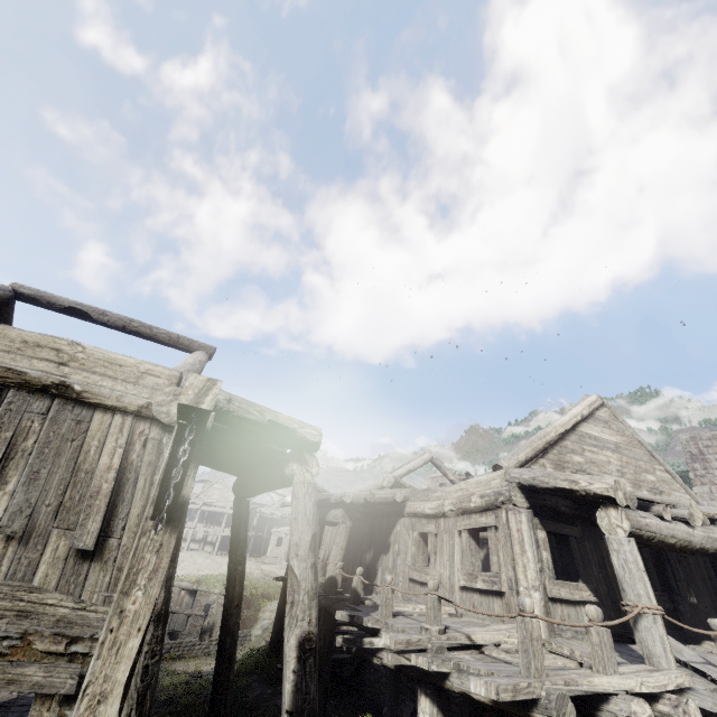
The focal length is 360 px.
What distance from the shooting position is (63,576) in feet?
13.2

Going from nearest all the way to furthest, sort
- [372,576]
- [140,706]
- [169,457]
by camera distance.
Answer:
1. [169,457]
2. [140,706]
3. [372,576]

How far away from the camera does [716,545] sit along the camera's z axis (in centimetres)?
668

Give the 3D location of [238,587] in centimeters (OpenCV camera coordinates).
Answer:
(-286, 544, 851)

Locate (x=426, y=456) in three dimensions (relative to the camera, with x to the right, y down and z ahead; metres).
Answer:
(3.52, 5.10, 18.64)

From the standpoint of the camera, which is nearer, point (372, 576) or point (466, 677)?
point (466, 677)

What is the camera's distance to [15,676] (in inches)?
138

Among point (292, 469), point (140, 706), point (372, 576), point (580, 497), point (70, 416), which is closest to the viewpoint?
point (140, 706)

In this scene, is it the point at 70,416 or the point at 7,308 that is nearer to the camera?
the point at 70,416

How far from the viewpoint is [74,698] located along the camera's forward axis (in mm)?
3688

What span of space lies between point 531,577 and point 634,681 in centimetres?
262

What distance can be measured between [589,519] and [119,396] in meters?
10.2

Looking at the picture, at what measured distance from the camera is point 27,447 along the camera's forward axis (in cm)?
437

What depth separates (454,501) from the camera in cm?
958

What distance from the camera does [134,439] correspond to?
493 centimetres

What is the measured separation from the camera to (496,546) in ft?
25.9

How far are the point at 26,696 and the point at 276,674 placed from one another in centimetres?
628

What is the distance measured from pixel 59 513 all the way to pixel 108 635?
100 inches

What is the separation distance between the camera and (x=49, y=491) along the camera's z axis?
4.29 m

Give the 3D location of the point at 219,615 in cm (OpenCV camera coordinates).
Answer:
(-867, 1599, 2230)

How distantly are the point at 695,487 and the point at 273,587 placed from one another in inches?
1086

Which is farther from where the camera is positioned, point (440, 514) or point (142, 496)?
point (440, 514)

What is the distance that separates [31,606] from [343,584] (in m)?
12.2
